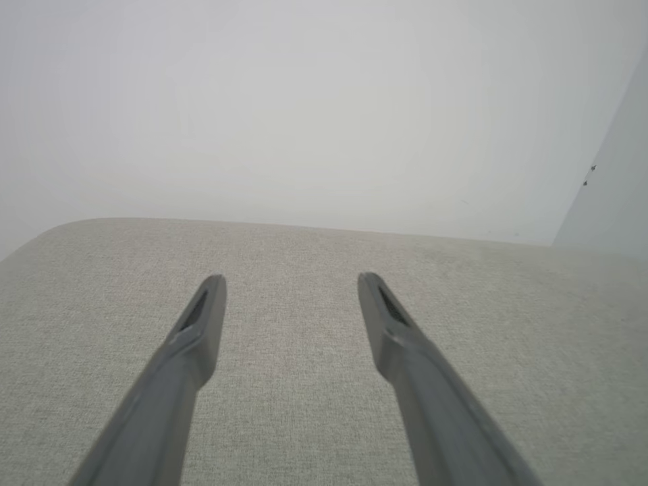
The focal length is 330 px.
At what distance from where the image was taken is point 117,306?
31.4 cm

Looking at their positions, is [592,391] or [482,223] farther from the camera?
[482,223]

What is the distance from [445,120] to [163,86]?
53.3 cm

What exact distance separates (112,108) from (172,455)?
0.681 m

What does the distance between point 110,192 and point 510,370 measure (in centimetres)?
71.4

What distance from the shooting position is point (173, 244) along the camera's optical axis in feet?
1.414

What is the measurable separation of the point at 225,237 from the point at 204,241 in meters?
0.030

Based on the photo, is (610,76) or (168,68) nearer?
(168,68)

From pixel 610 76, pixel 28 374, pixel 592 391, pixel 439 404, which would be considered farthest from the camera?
pixel 610 76

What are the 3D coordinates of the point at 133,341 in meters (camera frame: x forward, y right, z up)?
(0.278, -0.164, -0.085)

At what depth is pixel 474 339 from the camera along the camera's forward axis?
0.335 m

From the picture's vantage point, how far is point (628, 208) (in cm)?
73.1

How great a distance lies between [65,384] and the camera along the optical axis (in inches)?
9.29

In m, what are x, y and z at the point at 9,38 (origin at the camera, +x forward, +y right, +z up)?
(0.487, -0.526, 0.343)

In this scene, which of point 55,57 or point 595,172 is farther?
point 595,172

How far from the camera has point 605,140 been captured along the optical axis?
74.8 centimetres

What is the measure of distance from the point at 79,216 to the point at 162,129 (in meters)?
0.265

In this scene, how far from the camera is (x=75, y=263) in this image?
0.378 meters

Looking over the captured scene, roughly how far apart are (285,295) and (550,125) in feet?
2.245

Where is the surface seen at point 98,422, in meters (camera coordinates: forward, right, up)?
(0.215, -0.152, -0.122)

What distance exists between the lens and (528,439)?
0.257 meters

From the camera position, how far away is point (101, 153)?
604mm

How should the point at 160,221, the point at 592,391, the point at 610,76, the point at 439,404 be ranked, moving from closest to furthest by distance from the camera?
the point at 439,404
the point at 592,391
the point at 160,221
the point at 610,76
